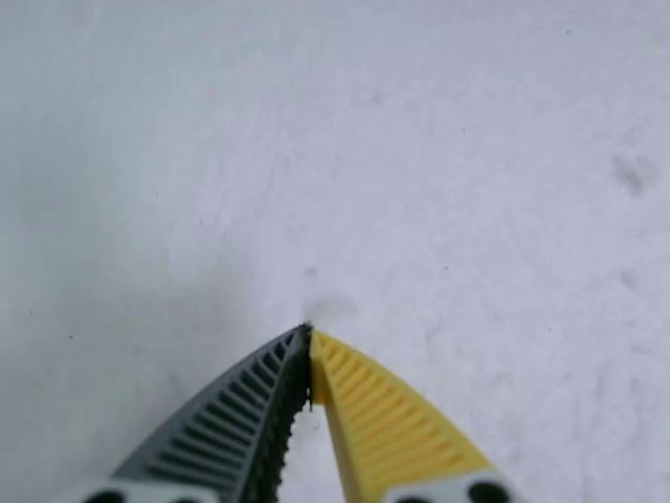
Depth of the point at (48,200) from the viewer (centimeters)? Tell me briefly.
Roughly 19.1 centimetres.

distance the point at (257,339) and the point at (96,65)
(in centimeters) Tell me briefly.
Just about 14.8 centimetres.

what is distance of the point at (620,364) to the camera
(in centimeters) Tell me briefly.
Around 17.8 centimetres.

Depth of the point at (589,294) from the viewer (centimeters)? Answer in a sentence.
That's 18.8 centimetres.

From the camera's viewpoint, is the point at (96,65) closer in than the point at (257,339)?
nope

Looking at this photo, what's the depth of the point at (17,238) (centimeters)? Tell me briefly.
Close to 18.5 centimetres.

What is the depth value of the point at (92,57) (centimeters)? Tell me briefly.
Somewhere near 21.8 centimetres.

